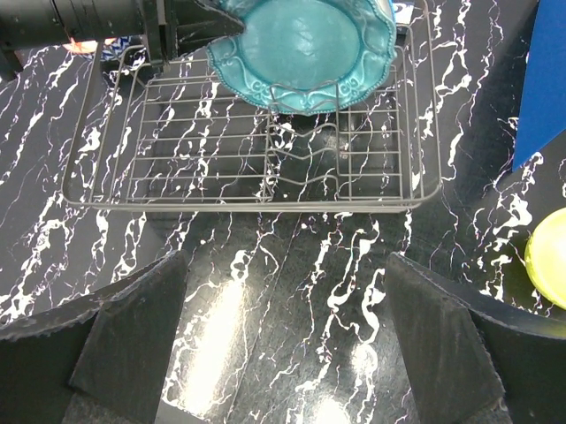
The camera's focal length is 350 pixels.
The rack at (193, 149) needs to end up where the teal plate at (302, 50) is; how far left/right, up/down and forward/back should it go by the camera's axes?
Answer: right by 153 mm; up by 86 mm; back by 124 mm
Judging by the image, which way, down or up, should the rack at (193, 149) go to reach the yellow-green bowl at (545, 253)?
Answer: down
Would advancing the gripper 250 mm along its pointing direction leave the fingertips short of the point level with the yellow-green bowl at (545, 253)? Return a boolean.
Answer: false
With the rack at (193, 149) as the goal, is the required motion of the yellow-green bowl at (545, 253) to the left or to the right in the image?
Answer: left
